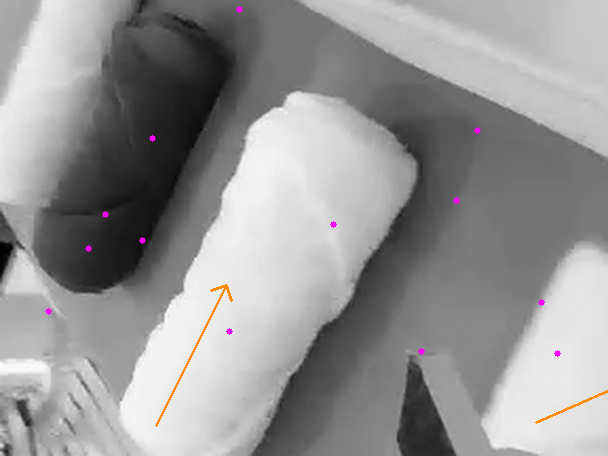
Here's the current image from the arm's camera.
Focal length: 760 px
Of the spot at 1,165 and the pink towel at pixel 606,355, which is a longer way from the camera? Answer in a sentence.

I'd go with the spot at 1,165.

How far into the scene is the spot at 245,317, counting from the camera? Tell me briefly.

0.368 m or so.

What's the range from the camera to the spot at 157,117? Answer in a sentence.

The spot at 157,117 sits about 0.490 m away.

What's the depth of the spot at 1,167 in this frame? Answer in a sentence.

I'd estimate 0.610 m.

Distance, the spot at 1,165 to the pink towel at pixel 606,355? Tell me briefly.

Approximately 0.523 m.

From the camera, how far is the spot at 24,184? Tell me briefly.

Maybe 0.617 m.

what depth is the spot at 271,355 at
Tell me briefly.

Estimated at 0.373 m.

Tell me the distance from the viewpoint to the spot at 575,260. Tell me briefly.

Looks like 0.258 m.

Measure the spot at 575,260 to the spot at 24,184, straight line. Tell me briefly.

Roughly 0.491 m.

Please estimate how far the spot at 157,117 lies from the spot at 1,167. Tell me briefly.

Somewhere around 0.202 m.

